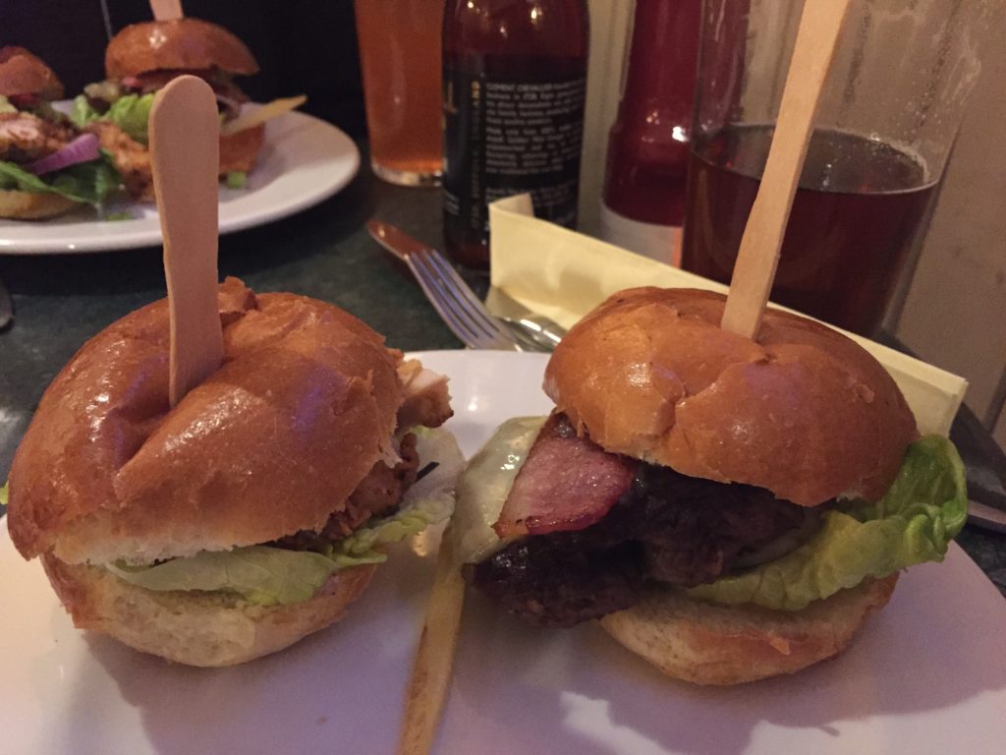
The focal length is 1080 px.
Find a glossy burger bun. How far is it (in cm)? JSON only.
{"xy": [201, 468], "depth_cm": 20.7}
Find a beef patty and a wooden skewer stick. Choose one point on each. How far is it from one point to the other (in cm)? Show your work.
Beef patty: at (637, 548), depth ≈ 23.4 cm
Wooden skewer stick: at (190, 223), depth ≈ 20.4 cm
Gap in the image plane ≈ 11.0 cm
Depth gap = 23.4 - 20.4 = 3.0 cm
Distance = sqrt(gap in the image plane^2 + depth gap^2) = sqrt(11.0^2 + 3.0^2) = 11.4 cm
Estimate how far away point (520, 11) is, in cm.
34.3
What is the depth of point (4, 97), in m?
0.437
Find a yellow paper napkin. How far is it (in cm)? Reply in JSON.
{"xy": [605, 270], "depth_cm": 32.9}
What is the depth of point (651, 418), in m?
0.217
